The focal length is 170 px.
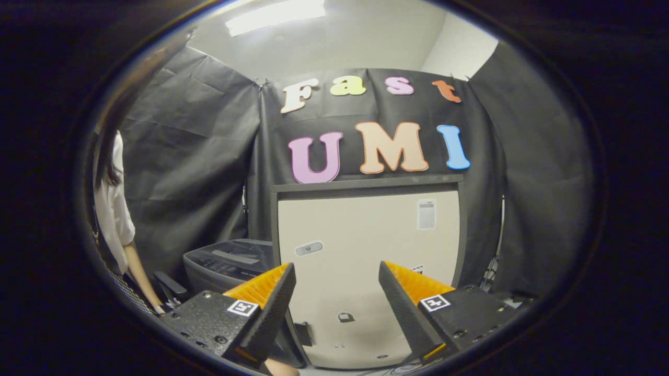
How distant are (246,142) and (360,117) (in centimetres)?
51.5

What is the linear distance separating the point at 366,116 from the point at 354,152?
0.620ft

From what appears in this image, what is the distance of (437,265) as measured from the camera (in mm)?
204

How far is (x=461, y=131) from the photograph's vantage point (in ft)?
1.81

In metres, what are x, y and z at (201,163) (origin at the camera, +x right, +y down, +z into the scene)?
(-0.514, -0.137, 0.483)

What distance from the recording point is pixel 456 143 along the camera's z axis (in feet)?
1.82

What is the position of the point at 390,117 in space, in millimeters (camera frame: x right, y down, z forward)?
(211, -358, 606)

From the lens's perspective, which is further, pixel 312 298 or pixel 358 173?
pixel 358 173

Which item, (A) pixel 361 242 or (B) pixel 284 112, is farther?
(B) pixel 284 112

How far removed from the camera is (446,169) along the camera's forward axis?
0.55 meters

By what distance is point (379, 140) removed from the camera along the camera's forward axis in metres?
0.60

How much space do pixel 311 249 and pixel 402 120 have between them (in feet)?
2.09

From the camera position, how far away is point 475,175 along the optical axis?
52.7 centimetres

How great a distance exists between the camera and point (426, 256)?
0.21 m

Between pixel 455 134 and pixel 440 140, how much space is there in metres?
0.10

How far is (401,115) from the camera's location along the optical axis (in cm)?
59.9

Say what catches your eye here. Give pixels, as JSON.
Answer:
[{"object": "forearm", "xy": [143, 279]}, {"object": "control strip", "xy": [227, 260]}, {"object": "white shirt", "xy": [112, 209]}]
